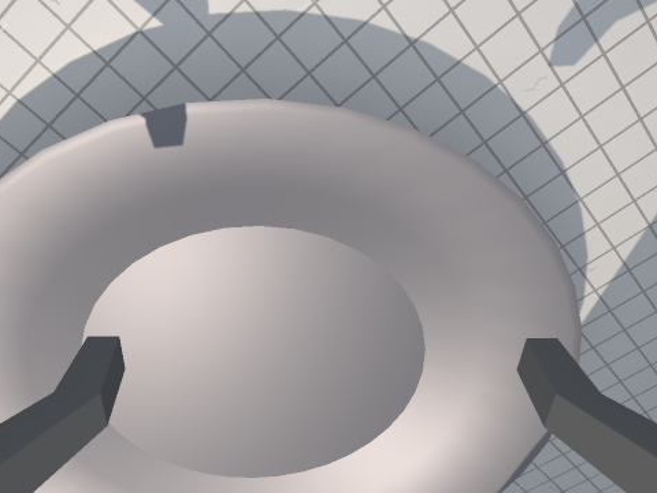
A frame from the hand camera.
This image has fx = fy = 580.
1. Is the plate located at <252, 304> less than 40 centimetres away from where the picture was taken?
yes
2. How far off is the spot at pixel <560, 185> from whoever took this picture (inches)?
approximately 7.3 inches
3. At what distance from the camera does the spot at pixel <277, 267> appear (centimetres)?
approximately 18.7 centimetres
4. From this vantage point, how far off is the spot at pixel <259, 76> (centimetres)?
approximately 15.6 centimetres
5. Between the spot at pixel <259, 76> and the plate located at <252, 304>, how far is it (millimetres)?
approximately 76 millimetres
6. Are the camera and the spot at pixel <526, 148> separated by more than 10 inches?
no
